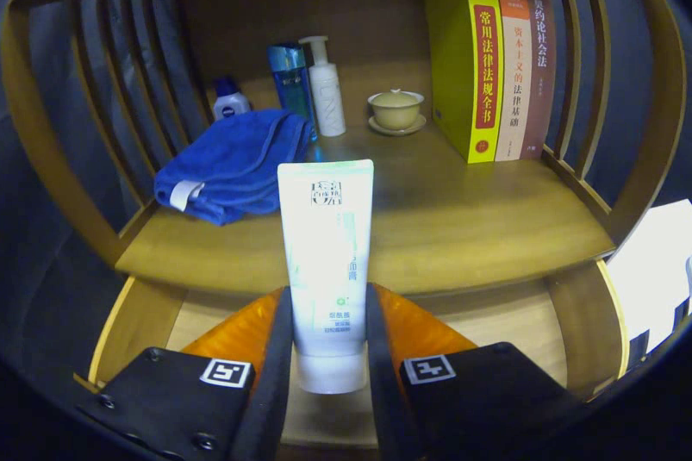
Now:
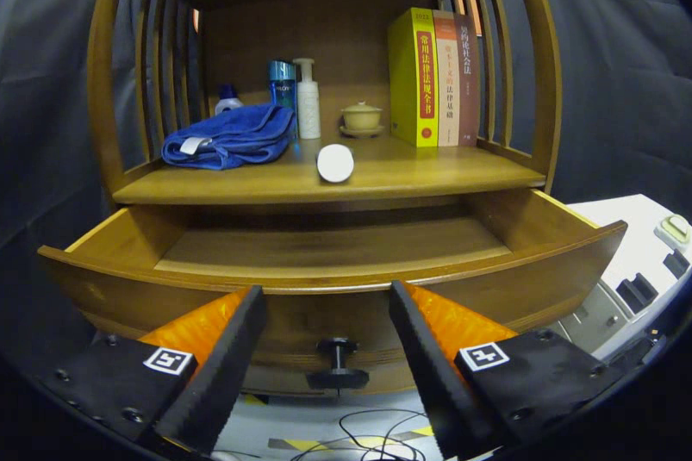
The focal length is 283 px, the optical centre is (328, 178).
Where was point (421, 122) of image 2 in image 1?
[477, 133]
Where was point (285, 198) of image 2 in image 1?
hidden
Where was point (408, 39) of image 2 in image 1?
[460, 14]
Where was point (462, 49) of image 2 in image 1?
[536, 33]
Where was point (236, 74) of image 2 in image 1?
[231, 64]
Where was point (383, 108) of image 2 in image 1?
[423, 93]
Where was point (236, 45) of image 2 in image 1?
[225, 25]
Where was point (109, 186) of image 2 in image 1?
[104, 255]
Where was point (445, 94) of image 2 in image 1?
[511, 95]
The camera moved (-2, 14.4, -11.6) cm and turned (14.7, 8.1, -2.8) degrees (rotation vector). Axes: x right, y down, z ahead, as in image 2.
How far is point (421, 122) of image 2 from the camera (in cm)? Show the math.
In image 1: (477, 133)
Lens distortion: too large to triangulate
Estimated depth ≈ 46.8 cm
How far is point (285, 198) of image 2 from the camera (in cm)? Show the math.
In image 1: hidden, so can't triangulate
Estimated depth ≈ 29.6 cm
